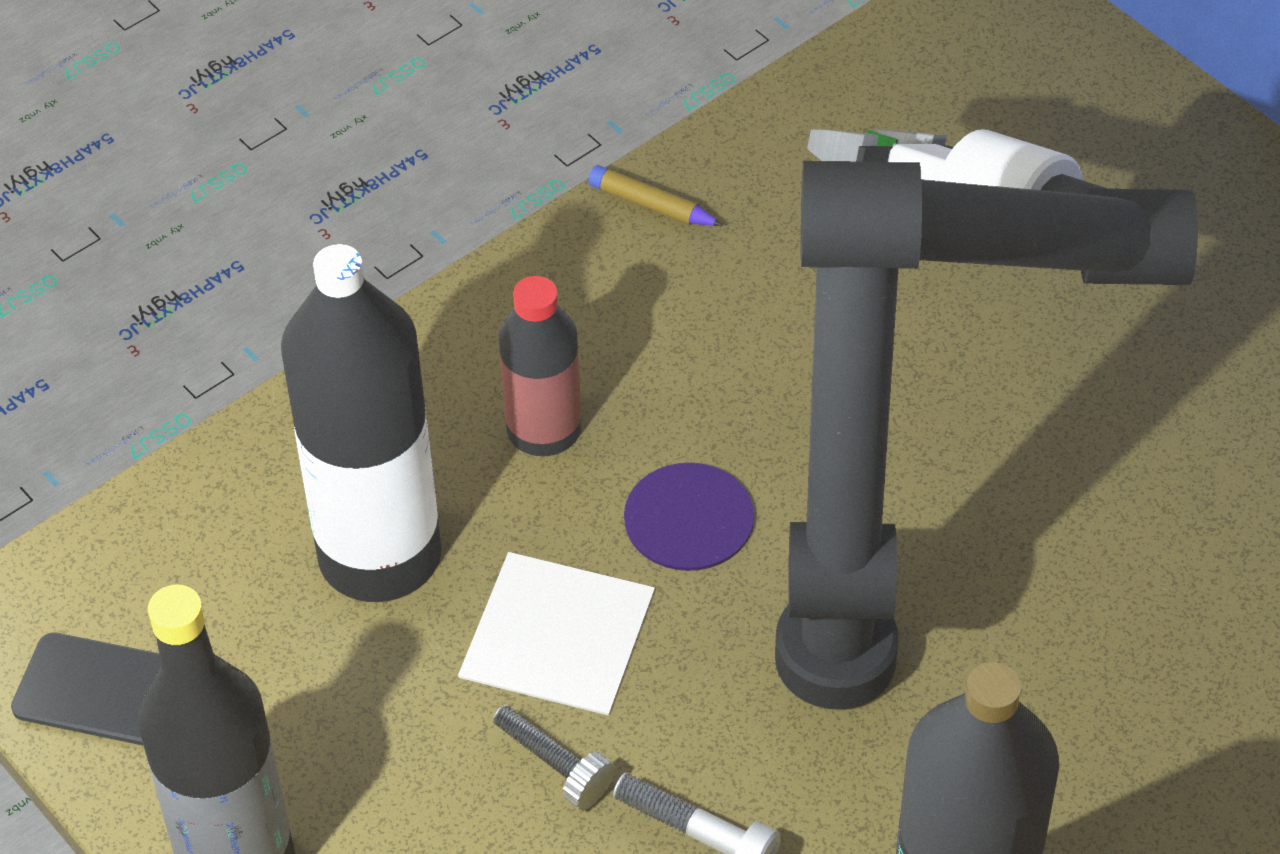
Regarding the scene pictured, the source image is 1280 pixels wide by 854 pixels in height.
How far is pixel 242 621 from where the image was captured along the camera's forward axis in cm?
205.5

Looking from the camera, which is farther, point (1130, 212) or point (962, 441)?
point (962, 441)

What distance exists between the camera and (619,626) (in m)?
2.045

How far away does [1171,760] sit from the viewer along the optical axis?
1976 mm

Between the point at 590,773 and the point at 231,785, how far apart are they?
0.844ft

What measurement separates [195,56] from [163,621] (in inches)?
65.16

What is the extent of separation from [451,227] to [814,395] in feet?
4.299

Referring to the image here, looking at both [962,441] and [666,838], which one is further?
[962,441]

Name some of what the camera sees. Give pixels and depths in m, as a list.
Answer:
- bolt [696, 819]: 1.920 m

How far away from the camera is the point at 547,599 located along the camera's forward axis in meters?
2.059

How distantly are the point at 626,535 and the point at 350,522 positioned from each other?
214 mm

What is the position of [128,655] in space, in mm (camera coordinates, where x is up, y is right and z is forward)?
(-157, -352, 2029)

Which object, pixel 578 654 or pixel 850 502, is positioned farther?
pixel 578 654

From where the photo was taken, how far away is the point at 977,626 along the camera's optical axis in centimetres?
204.4

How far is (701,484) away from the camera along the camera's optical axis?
211.7 cm

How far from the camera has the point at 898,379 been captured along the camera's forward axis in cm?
217.9

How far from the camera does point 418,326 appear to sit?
2217mm

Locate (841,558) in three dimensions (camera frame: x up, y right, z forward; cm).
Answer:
(-8.5, 13.0, 190.2)
